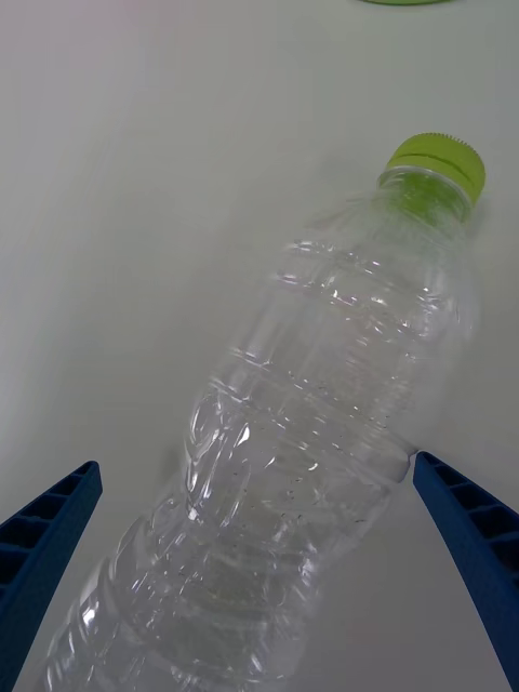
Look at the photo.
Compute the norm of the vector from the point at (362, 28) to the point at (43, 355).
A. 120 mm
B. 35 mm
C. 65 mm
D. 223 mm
D
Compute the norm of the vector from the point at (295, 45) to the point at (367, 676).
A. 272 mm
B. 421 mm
A
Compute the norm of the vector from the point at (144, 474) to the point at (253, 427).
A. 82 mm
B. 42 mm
A
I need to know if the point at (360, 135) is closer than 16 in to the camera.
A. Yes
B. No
A
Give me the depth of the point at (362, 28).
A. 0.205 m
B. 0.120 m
A
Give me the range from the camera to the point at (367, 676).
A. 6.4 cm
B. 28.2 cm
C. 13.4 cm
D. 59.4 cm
C
